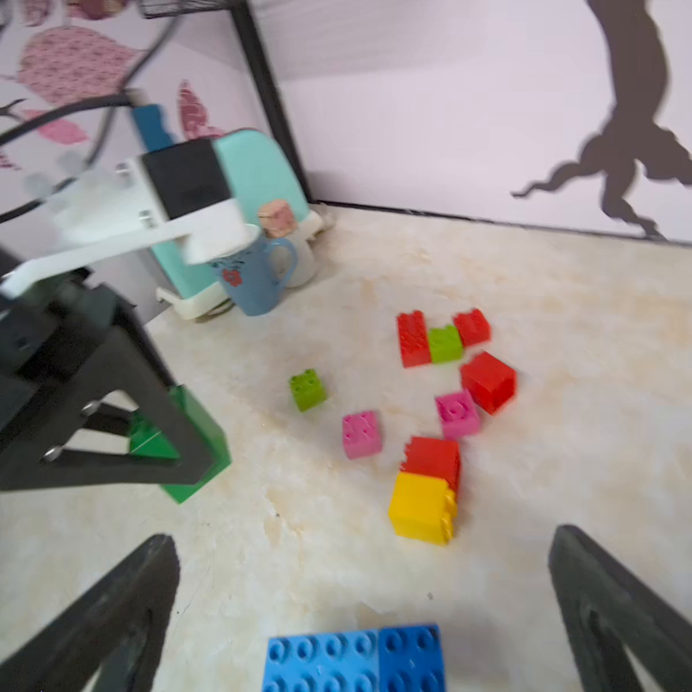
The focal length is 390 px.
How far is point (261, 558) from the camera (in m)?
0.31
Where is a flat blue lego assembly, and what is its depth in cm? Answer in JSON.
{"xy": [351, 656], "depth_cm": 20.3}
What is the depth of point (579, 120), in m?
0.48
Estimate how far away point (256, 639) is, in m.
0.27
